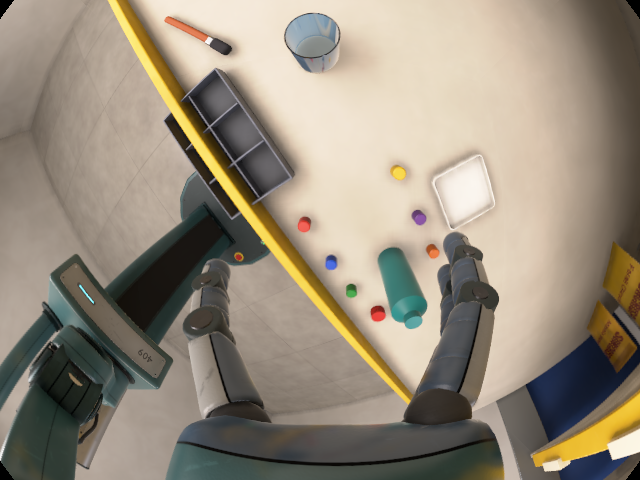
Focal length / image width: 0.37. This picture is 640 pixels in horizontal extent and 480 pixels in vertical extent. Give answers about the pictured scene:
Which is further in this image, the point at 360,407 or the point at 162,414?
the point at 360,407

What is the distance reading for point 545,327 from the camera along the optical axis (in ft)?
1.787

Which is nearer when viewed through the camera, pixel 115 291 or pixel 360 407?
pixel 115 291

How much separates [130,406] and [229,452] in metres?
2.459

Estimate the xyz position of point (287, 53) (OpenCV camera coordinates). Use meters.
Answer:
(-0.050, -0.289, 0.280)

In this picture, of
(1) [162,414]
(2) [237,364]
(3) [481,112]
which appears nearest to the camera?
(2) [237,364]

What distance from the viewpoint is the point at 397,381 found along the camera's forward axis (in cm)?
61.3

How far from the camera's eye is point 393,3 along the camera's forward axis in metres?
0.224

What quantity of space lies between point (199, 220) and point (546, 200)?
1.166 metres

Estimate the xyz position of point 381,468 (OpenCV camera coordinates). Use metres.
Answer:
(0.009, 0.034, 0.022)

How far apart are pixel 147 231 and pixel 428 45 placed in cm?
179.2

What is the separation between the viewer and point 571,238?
1.251 ft

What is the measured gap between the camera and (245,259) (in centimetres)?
110.3

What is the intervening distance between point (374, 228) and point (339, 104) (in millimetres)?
219

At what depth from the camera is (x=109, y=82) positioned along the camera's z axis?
847 mm

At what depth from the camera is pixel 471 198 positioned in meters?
0.366

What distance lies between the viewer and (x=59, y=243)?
47.02 inches

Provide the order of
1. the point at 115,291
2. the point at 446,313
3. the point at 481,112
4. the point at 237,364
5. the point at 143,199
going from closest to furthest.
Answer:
the point at 237,364 < the point at 446,313 < the point at 481,112 < the point at 115,291 < the point at 143,199

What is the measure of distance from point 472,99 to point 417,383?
83.5 centimetres

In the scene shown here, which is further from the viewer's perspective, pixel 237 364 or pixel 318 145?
pixel 318 145

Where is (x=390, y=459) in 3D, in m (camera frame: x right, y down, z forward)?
(0.011, 0.034, 0.024)

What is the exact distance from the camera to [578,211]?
0.345m

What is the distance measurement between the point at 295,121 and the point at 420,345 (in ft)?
2.012
